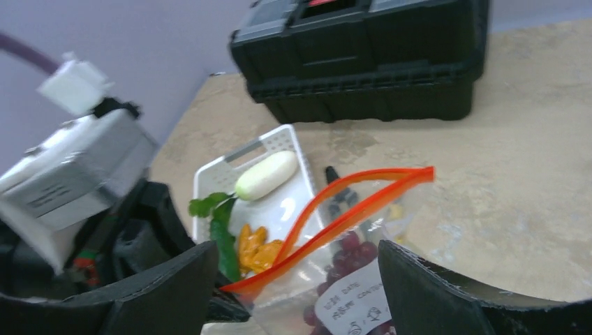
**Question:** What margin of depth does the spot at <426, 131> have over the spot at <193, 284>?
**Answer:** About 40.3cm.

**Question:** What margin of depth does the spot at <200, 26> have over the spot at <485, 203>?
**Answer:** About 42.9cm.

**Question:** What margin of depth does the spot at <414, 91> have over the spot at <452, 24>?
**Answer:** About 9.2cm.

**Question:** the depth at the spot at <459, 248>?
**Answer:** Roughly 39.0cm.

